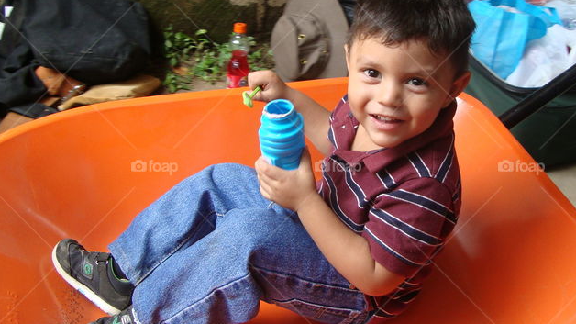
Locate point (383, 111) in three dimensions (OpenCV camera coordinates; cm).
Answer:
(16, -8, 95)

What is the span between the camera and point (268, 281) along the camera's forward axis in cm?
112

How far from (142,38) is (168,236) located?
1302 mm

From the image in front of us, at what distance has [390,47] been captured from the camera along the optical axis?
0.93 metres

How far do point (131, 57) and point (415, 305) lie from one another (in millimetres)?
1435

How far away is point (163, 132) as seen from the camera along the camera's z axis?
143cm

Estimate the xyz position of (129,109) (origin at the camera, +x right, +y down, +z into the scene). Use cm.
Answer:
(-36, -12, 138)

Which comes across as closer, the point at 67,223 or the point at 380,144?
the point at 380,144

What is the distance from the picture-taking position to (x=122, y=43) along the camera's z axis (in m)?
2.24

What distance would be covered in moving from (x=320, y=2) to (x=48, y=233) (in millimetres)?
1414

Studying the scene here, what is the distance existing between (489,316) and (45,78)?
1.72 m

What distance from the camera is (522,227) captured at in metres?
1.31

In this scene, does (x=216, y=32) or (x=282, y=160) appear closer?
(x=282, y=160)

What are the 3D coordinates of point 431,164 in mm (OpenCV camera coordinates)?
(246, 5, 1011)

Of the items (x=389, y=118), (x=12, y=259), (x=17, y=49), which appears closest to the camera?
(x=389, y=118)

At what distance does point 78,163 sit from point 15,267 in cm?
27

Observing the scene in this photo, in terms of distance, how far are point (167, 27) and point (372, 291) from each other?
186cm

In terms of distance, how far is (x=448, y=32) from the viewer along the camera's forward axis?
931mm

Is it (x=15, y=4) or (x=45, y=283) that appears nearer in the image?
(x=45, y=283)

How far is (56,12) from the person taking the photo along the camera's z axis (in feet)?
7.23

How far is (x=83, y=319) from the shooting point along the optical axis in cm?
134

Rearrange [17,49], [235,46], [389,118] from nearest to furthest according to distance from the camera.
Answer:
1. [389,118]
2. [17,49]
3. [235,46]

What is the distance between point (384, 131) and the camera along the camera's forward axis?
976 millimetres
